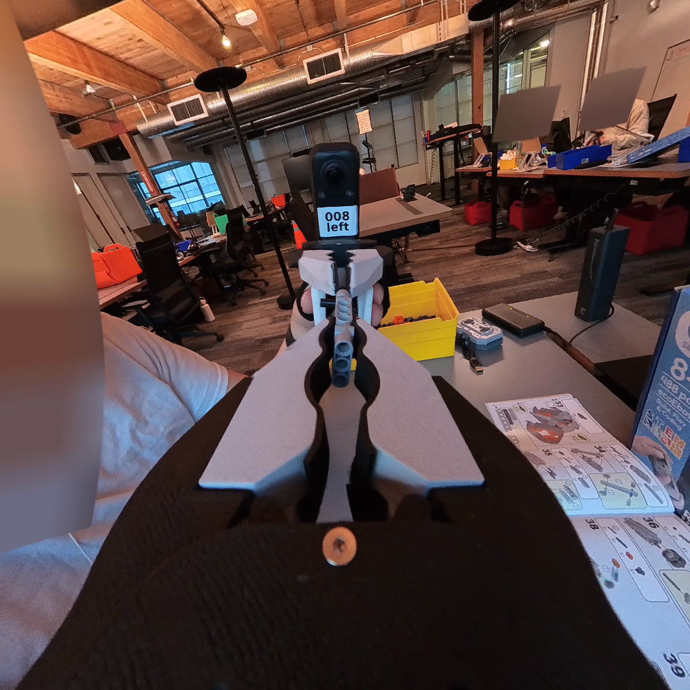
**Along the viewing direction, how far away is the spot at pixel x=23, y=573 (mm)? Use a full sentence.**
Along the camera's viewing axis, the spot at pixel x=23, y=573 is 232 millimeters out.

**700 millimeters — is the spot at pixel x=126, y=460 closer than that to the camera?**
yep

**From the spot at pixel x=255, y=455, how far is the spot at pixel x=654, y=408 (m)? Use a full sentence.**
The Euclidean distance from the spot at pixel x=255, y=455 to the spot at pixel x=654, y=408 measures 0.415 meters.

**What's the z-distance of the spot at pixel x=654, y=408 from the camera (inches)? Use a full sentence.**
The spot at pixel x=654, y=408 appears at a camera distance of 11.8 inches.

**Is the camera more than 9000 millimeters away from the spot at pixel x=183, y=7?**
nope

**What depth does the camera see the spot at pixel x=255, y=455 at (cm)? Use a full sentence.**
Relative to the camera, the spot at pixel x=255, y=455 sits at a depth of 7.0 centimeters.

